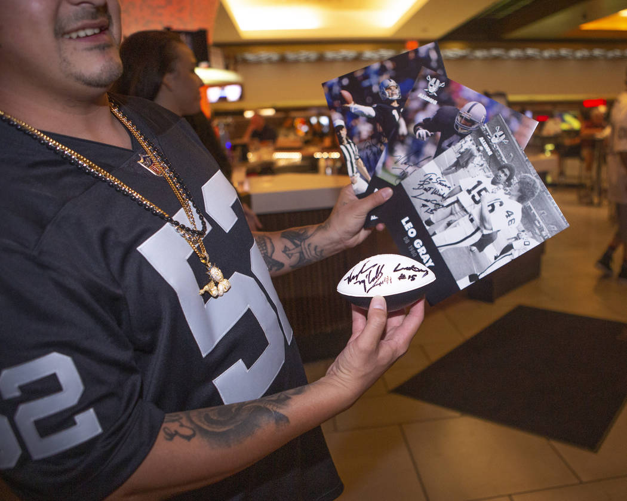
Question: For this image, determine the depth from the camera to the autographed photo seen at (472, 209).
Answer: ~969 mm

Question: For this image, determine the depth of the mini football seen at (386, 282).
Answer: ~901 mm

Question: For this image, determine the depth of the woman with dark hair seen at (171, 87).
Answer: ~1893 mm

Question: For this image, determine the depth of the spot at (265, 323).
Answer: ~915 mm

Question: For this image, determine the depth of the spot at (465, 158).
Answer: ~968 mm

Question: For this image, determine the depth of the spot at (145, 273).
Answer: ~768 mm

